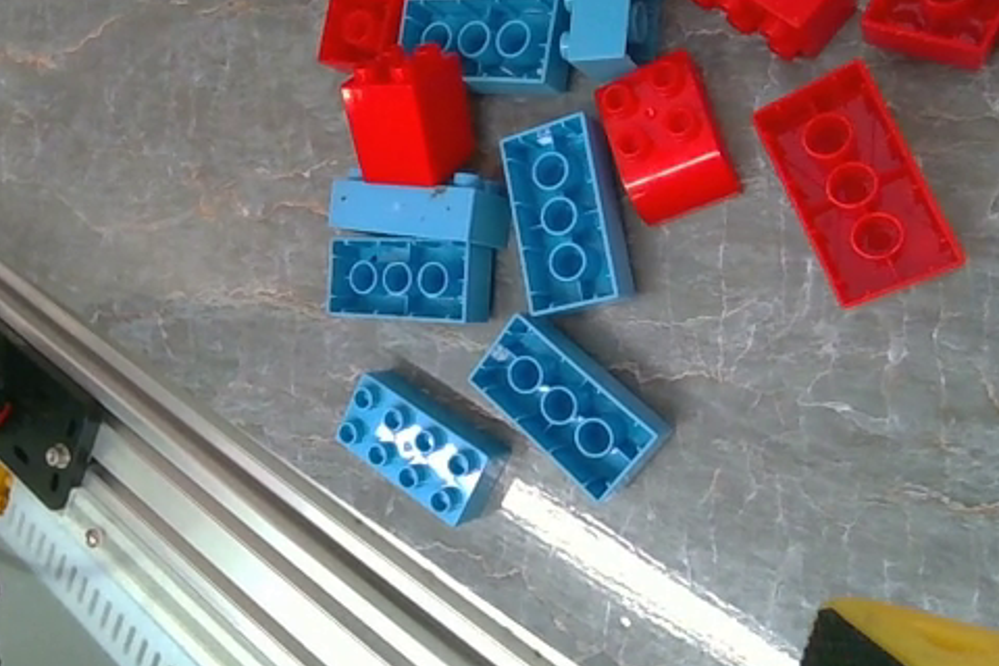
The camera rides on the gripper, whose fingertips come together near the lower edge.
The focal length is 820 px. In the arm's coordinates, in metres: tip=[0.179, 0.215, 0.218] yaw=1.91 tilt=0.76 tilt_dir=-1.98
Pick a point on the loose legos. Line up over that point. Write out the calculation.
Loose legos: at (554, 234)
Spot straight below the gripper: (760, 455)
Offset right in the image ~ -0.060 m
Offset up in the image ~ 0.074 m
Image right, in the arm's axes = (cos(yaw), sin(yaw)) = (cos(1.91), sin(1.91)) = (-0.333, 0.943)
Image up, in the arm's axes = (-sin(yaw), cos(yaw)) = (-0.943, -0.333)
Move = offset right * image right + offset up * image up = -0.060 * (-0.333, 0.943) + 0.074 * (-0.943, -0.333) = (-0.050, -0.081) m
Target = tip + move = (0.179, 0.215) + (-0.050, -0.081) = (0.129, 0.134) m
Length of the move = sqrt((-0.050)**2 + (-0.081)**2) = 0.095 m
Lined up before the move (within 0.02 m)? 0.095 >= 0.02, so no
